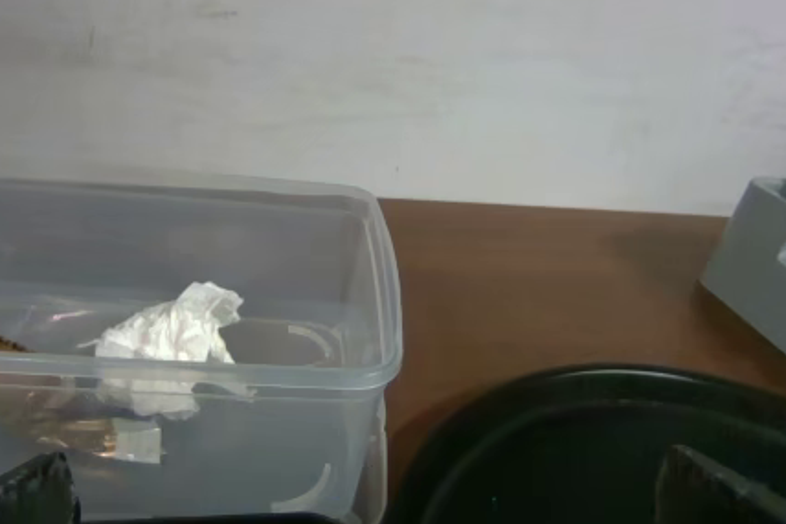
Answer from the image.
Prompt: remaining fingertip advance to the tissue @ (171, 331)? Give it in cm.
Response: 20.1

Prompt: Is the tissue @ (171, 331) leftward or rightward of the gripper?
Response: left

